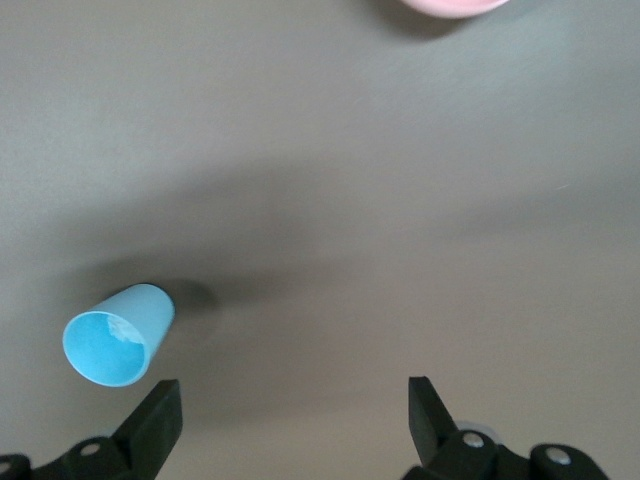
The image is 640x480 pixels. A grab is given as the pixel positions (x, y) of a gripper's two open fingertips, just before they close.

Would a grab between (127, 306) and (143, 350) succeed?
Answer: No

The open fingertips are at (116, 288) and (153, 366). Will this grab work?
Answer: Yes

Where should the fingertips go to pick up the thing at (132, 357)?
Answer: [[80, 300], [160, 366]]

